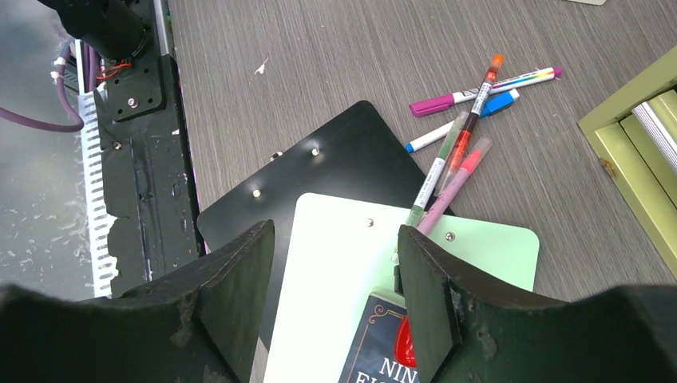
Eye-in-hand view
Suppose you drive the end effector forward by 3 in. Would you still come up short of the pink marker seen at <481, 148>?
yep
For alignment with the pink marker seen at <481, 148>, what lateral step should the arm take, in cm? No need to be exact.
13 cm right
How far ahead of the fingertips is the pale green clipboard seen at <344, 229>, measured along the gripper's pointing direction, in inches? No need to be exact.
4 in
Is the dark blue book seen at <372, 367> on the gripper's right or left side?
right
